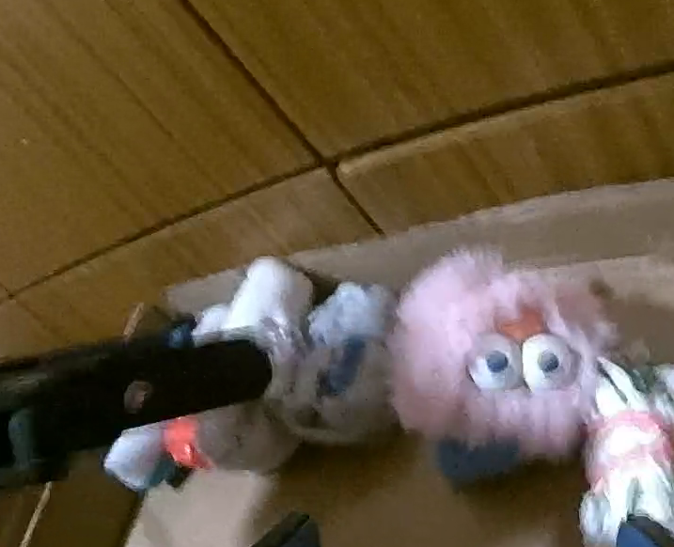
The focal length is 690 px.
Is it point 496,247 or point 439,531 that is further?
point 496,247

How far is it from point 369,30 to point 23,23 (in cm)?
15.0

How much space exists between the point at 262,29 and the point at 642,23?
0.12m

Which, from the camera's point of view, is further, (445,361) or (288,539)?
(445,361)

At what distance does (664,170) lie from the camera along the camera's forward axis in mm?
195

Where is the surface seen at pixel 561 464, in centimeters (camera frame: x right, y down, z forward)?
(6.1, 5.2, 18.1)

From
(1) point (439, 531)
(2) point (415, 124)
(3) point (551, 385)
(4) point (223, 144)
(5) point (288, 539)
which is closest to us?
(5) point (288, 539)

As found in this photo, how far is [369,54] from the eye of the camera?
210 mm

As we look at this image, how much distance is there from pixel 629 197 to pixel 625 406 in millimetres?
73

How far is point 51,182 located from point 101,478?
0.15 meters

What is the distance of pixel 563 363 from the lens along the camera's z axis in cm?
16.7

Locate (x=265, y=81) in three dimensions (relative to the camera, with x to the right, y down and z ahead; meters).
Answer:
(-0.026, -0.066, 0.236)

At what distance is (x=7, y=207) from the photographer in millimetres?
382

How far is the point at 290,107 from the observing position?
24.2 cm

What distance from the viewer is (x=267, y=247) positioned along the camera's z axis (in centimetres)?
31.5

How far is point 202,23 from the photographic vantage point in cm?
22.5

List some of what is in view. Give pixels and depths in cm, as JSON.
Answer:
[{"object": "pink fuzzy toy", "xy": [490, 357], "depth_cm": 17.4}, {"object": "patterned sock roll", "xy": [640, 461], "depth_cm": 14.2}]

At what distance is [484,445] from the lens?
0.18m
